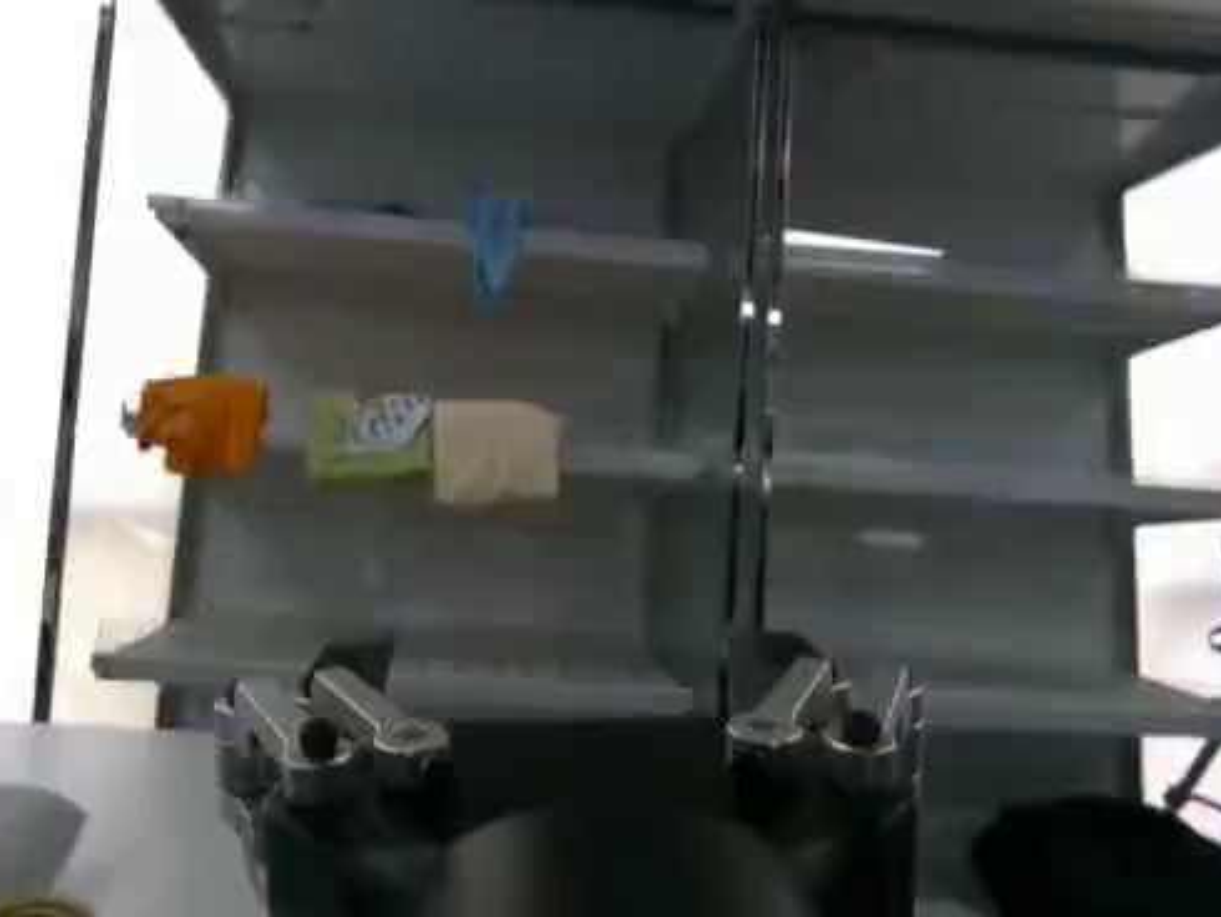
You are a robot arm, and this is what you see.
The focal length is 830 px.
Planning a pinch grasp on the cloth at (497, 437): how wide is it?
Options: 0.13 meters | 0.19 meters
0.19 meters

